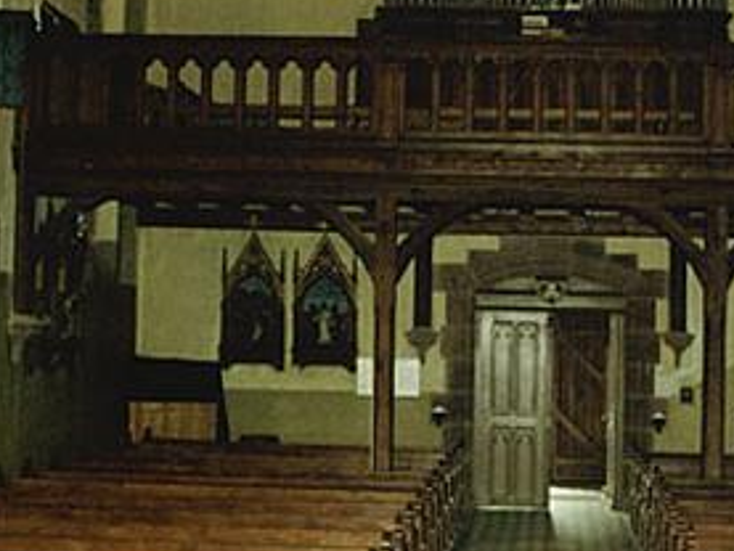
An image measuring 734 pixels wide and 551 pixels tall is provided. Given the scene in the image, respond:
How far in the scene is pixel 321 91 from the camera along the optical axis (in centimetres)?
1813

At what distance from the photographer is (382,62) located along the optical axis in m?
13.5

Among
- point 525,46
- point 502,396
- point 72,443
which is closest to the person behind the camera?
point 525,46

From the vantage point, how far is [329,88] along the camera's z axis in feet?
59.6

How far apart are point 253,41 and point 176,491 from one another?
407 centimetres

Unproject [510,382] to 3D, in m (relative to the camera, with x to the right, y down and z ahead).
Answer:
(1.56, 1.17, 18.65)

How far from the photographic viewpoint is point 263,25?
731 inches

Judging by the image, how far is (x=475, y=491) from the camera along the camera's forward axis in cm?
1856

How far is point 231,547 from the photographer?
29.7 ft

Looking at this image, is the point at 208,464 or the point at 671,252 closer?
the point at 208,464

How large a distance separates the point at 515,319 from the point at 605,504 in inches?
94.6

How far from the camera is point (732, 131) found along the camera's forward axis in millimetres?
13260

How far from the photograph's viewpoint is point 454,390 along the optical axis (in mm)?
18228

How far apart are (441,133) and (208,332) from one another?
5676 millimetres

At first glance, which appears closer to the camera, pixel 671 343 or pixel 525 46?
pixel 525 46

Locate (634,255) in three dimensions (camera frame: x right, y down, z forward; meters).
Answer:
(2.85, -0.21, 18.12)

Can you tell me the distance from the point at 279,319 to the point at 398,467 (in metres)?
4.40

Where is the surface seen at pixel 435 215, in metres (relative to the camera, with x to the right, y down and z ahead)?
(0.58, -0.50, 14.25)

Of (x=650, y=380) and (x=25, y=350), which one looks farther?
(x=650, y=380)

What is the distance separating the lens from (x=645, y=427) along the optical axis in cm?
1797

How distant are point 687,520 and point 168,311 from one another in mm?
9255

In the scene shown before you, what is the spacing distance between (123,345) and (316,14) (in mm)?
4103

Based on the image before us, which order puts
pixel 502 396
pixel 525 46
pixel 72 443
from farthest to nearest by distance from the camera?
1. pixel 502 396
2. pixel 72 443
3. pixel 525 46
